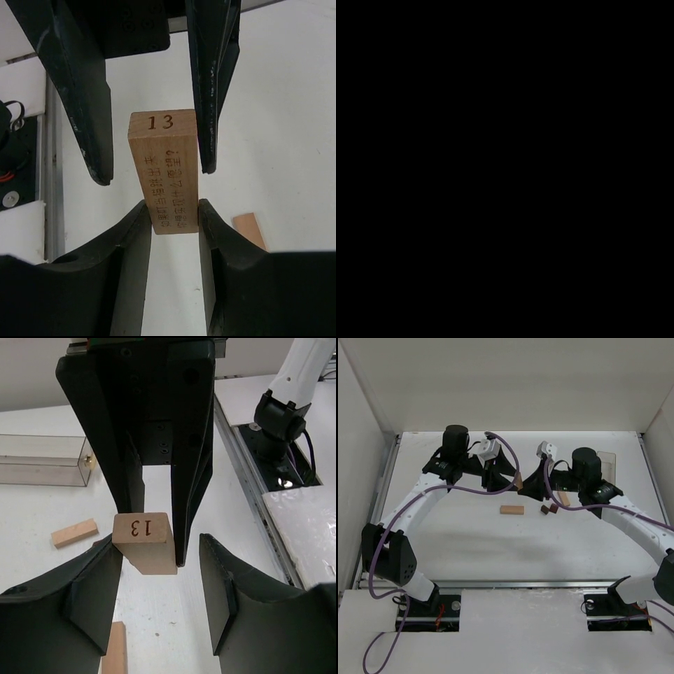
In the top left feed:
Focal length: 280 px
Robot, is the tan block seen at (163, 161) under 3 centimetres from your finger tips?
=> No
